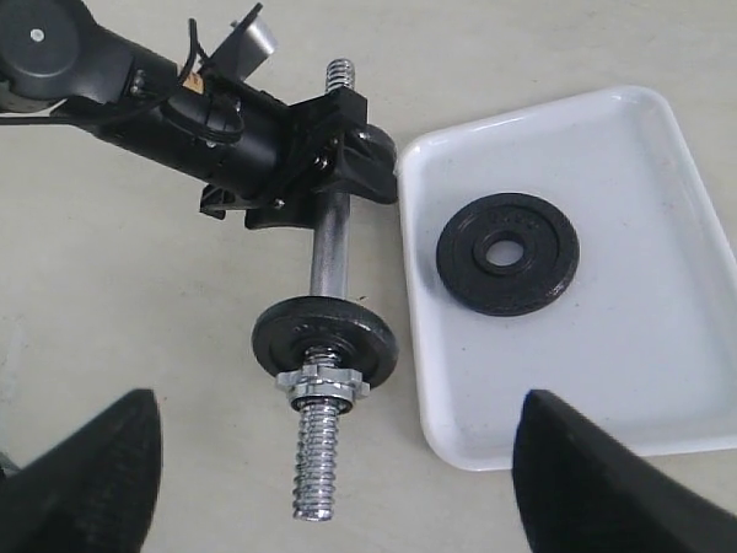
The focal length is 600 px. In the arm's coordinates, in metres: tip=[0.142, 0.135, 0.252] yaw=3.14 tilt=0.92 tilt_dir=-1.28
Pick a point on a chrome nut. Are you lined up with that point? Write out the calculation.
Chrome nut: at (321, 384)
Going straight down, the gripper lands at: (497, 552)
Offset right in the picture ~ -0.059 m
Offset up in the picture ~ 0.062 m
Picture right, in the arm's axes = (cos(yaw), sin(yaw)) = (cos(3.14), sin(3.14)) = (-1.000, 0.002)
Picture up, in the arm's axes = (-sin(yaw), cos(yaw)) = (-0.002, -1.000)
Move = offset right * picture right + offset up * picture up = -0.059 * (-1.000, 0.002) + 0.062 * (-0.002, -1.000) = (0.059, -0.062) m
New position = tip + move = (0.142, 0.135) + (0.059, -0.062) = (0.201, 0.073) m
Distance to move = sqrt(0.059**2 + (-0.062)**2) = 0.086 m
Lined up (within 0.02 m)? 0.086 >= 0.02, so no
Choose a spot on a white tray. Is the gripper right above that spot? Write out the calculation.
White tray: at (676, 406)
Going straight down, the gripper lands at: (497, 552)
Offset right in the picture ~ 0.107 m
Offset up in the picture ~ 0.073 m
Picture right, in the arm's axes = (cos(yaw), sin(yaw)) = (cos(3.14), sin(3.14)) = (-1.000, 0.002)
Picture up, in the arm's axes = (-sin(yaw), cos(yaw)) = (-0.002, -1.000)
Move = offset right * picture right + offset up * picture up = 0.107 * (-1.000, 0.002) + 0.073 * (-0.002, -1.000) = (-0.107, -0.073) m
New position = tip + move = (0.142, 0.135) + (-0.107, -0.073) = (0.035, 0.062) m
Distance to move = sqrt((-0.107)**2 + (-0.073)**2) = 0.130 m
Lined up (within 0.02 m)? 0.130 >= 0.02, so no
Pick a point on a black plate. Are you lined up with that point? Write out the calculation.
Black plate: at (506, 256)
Going straight down, the gripper lands at: (497, 552)
Offset right in the picture ~ 0.029 m
Offset up in the picture ~ 0.184 m
Picture right, in the arm's axes = (cos(yaw), sin(yaw)) = (cos(3.14), sin(3.14)) = (-1.000, 0.002)
Picture up, in the arm's axes = (-sin(yaw), cos(yaw)) = (-0.002, -1.000)
Move = offset right * picture right + offset up * picture up = 0.029 * (-1.000, 0.002) + 0.184 * (-0.002, -1.000) = (-0.029, -0.184) m
New position = tip + move = (0.142, 0.135) + (-0.029, -0.184) = (0.113, -0.049) m
Distance to move = sqrt((-0.029)**2 + (-0.184)**2) = 0.186 m
Lined up (within 0.02 m)? 0.186 >= 0.02, so no
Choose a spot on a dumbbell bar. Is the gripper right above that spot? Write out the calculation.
Dumbbell bar: at (331, 253)
Going straight down, the gripper lands at: (497, 552)
Offset right in the picture ~ -0.062 m
Offset up in the picture ~ 0.145 m
Picture right, in the arm's axes = (cos(yaw), sin(yaw)) = (cos(3.14), sin(3.14)) = (-1.000, 0.002)
Picture up, in the arm's axes = (-sin(yaw), cos(yaw)) = (-0.002, -1.000)
Move = offset right * picture right + offset up * picture up = -0.062 * (-1.000, 0.002) + 0.145 * (-0.002, -1.000) = (0.062, -0.145) m
New position = tip + move = (0.142, 0.135) + (0.062, -0.145) = (0.204, -0.010) m
Distance to move = sqrt(0.062**2 + (-0.145)**2) = 0.158 m
Lined up (within 0.02 m)? 0.158 >= 0.02, so no
